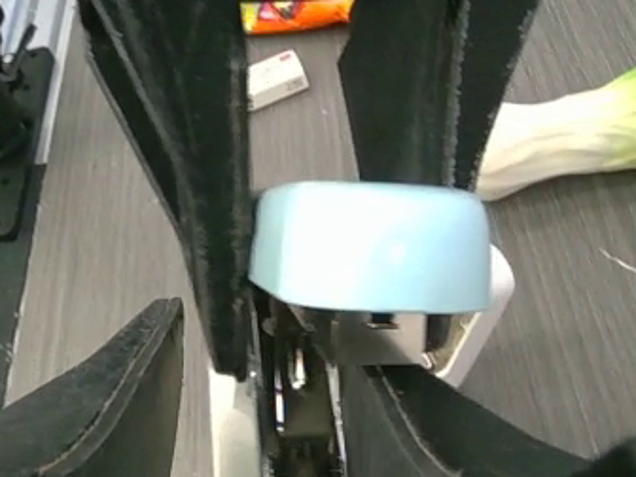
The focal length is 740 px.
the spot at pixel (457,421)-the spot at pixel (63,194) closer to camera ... spot at pixel (457,421)
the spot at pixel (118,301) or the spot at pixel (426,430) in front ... spot at pixel (426,430)
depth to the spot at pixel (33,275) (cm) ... 49.8
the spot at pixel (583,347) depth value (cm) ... 40.3
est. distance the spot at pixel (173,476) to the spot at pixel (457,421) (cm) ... 34.6
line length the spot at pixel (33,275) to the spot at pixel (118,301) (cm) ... 7.3
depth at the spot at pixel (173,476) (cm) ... 40.2
